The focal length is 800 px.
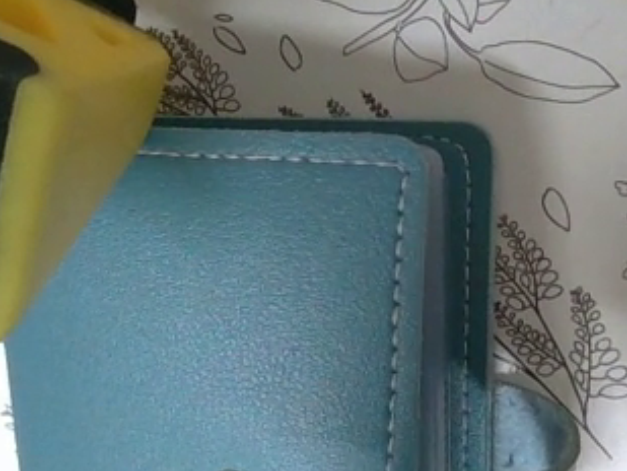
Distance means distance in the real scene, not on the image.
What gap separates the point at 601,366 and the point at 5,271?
0.280 ft

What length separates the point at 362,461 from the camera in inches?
4.26

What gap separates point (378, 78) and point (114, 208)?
0.141ft

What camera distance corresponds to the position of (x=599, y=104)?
0.366 ft

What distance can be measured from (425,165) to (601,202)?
0.108ft

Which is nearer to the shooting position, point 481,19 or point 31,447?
point 481,19

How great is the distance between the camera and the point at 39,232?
8.5 centimetres

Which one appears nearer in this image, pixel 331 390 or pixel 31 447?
pixel 331 390

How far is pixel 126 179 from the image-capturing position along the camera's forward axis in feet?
0.38

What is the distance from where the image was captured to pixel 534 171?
0.12m

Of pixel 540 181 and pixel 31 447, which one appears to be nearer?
pixel 540 181

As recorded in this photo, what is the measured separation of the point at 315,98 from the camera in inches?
4.94

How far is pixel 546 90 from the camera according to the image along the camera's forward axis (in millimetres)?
114

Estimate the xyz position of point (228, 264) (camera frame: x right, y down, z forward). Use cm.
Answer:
(-1.1, 0.4, 11.2)

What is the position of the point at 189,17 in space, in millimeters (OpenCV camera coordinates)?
(-19, -35, 129)

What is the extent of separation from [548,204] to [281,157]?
4.2cm

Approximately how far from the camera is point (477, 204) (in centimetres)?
11.6

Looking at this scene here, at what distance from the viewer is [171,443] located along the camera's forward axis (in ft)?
0.40

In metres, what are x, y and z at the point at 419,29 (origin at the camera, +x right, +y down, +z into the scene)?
(0.016, -0.031, 0.118)

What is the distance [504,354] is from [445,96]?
0.04 m

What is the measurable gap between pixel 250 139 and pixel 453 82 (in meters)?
0.03
